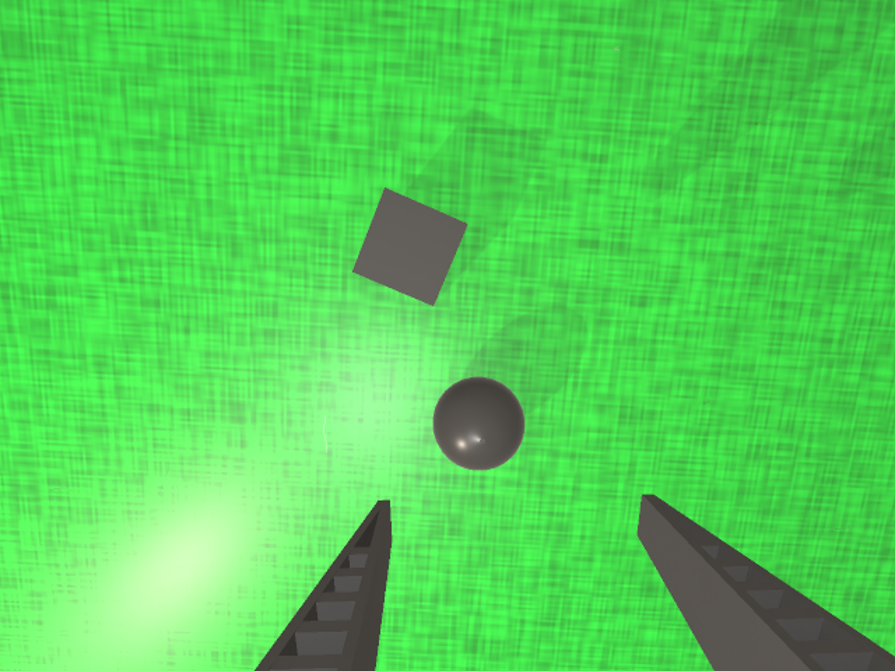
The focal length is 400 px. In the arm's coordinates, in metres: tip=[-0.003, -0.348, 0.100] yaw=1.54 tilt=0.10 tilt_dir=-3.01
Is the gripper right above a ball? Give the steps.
Ball: at (478, 424)
Where the gripper would land: (493, 439)
Gap right in the image ≈ -0.005 m
Gap up in the image ≈ 0.006 m
Image right, in the arm's axes = (cos(yaw), sin(yaw)) = (cos(1.54), sin(1.54)) = (0.031, 1.000)
Image up, in the arm's axes = (-sin(yaw), cos(yaw)) = (-1.000, 0.031)
Move = gap right × image right + gap up × image up = -0.005 × (0.031, 1.000) + 0.006 × (-1.000, 0.031) = (-0.006, -0.005) m
New position = tip + move = (-0.003, -0.348) + (-0.006, -0.005) = (-0.009, -0.353) m
Length of the move = √((-0.006)² + (-0.005)²) = 0.008 m
Lined up (within 0.02 m)? 0.008 < 0.02, so yes
